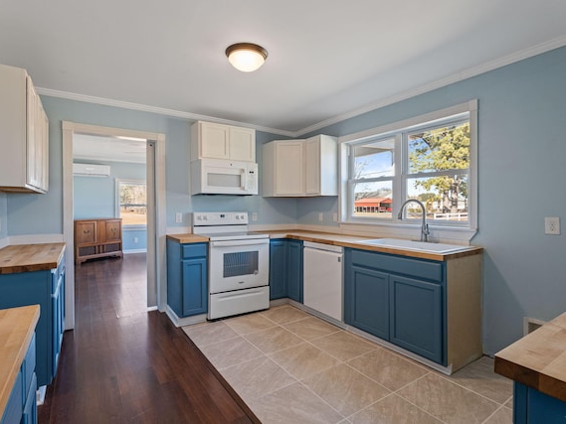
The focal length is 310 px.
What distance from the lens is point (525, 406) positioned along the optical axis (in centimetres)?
79

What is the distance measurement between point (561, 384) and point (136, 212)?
8399 mm

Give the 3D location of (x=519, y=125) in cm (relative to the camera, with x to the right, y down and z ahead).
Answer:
(174, -64, 236)

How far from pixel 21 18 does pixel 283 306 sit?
3377 millimetres

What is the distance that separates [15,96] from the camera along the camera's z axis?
1.90m

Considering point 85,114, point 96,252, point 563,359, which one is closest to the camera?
point 563,359

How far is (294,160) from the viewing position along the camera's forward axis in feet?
13.3

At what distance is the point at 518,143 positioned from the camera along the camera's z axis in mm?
2361

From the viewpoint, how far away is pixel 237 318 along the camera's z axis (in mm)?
3328

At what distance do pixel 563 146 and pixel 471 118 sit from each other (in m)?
0.66

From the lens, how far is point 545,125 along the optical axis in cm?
224

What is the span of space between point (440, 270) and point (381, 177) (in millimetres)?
1472

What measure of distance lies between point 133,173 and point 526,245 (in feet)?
25.4

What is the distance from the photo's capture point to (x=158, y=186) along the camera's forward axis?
349 cm

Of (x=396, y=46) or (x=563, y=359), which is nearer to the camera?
(x=563, y=359)

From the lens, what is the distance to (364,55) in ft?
7.71

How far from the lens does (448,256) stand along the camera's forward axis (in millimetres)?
2233

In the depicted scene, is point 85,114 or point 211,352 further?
point 85,114

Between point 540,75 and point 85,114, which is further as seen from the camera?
point 85,114

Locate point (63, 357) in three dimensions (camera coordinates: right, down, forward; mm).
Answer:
(-1758, 1168, 2433)

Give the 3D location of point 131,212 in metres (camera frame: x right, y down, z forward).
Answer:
(-3.85, 0.00, 7.80)

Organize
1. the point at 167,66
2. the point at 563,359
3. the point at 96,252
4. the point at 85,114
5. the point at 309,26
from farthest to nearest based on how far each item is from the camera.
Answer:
the point at 96,252
the point at 85,114
the point at 167,66
the point at 309,26
the point at 563,359

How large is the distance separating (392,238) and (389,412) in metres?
1.70
